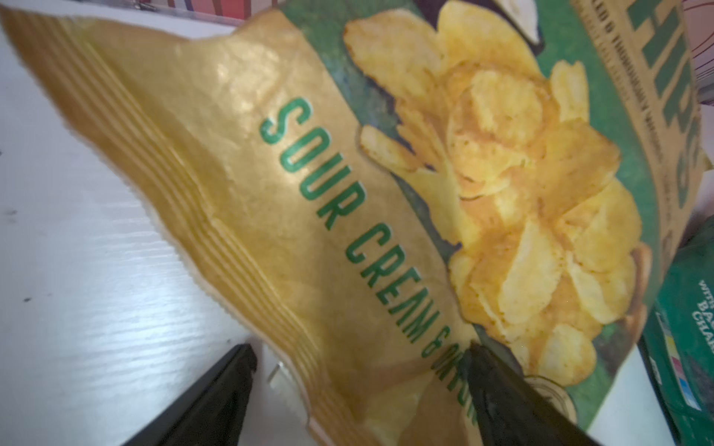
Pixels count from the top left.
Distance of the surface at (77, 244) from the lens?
8.8 cm.
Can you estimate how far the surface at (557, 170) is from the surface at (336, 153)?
9.1 cm.
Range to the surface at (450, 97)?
9.0 cm.
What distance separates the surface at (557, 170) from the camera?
10.1 cm.
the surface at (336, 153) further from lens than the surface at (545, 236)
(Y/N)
N.
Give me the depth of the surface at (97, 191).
9.3 cm.
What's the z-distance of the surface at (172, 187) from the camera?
6.9 cm.
